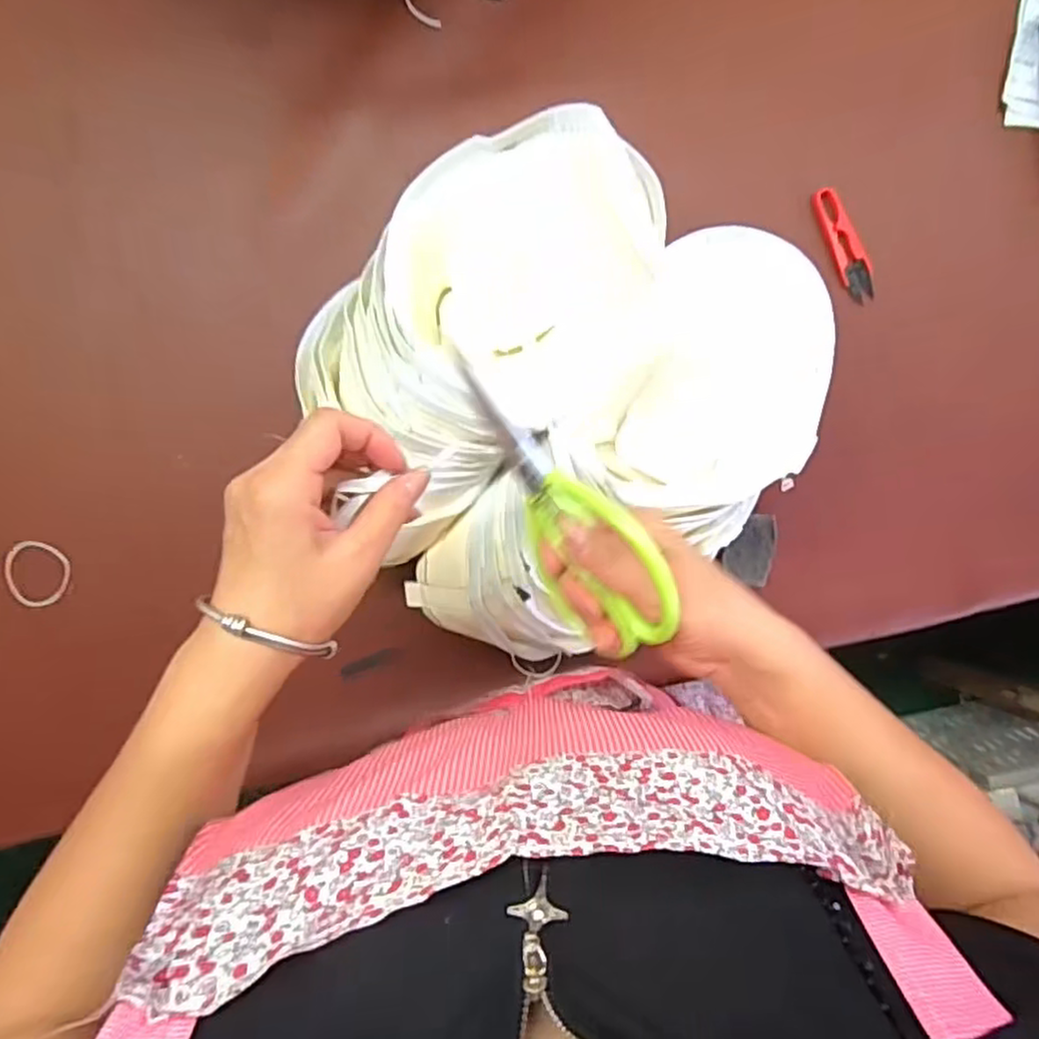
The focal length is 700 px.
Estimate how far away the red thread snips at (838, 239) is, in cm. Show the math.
Edges: (822, 188), (868, 302)
True size ≈ 10.8 cm
Apparent size = √((868 - 822)² + (302 - 188)²) = 123 px
Distance = focal length · true size / apparent size = 700 · 10.8 / 123 = 61.5 cm
